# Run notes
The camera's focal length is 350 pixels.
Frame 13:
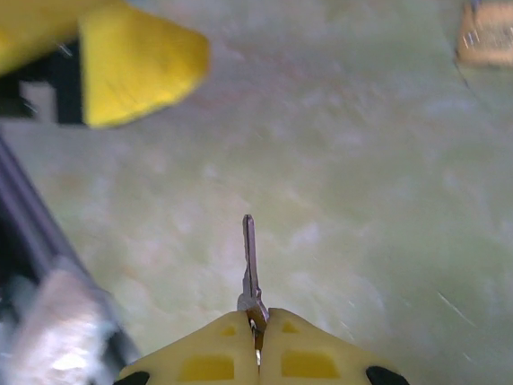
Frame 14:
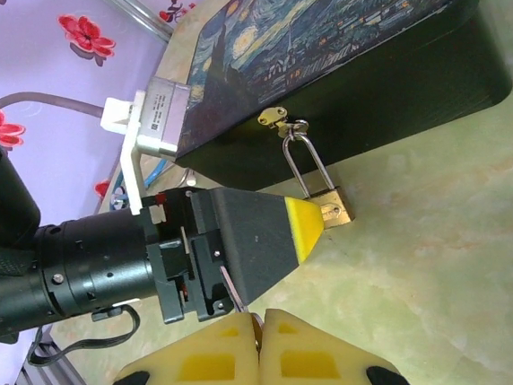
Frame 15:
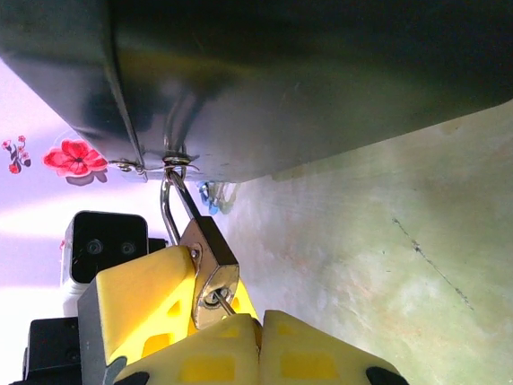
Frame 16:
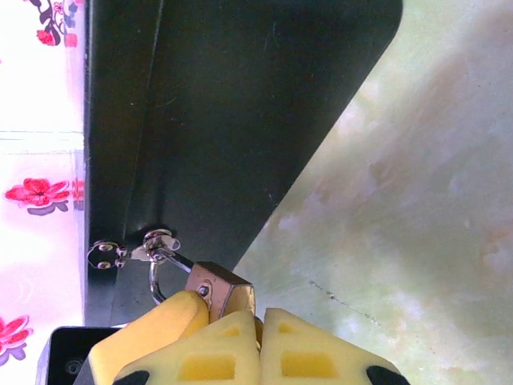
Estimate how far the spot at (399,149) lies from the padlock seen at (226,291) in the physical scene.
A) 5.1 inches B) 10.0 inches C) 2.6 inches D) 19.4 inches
C)
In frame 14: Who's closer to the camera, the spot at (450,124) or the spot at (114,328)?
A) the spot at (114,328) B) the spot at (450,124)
B)
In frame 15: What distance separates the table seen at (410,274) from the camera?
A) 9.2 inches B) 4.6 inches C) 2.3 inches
B)
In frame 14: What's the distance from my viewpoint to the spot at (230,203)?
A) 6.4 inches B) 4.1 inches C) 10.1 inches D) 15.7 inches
A)
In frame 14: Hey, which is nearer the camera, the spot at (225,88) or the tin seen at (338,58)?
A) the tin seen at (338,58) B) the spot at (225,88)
A)
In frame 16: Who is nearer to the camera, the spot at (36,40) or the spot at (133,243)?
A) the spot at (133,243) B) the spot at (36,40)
A)
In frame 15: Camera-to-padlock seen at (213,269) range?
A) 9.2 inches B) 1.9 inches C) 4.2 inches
C)
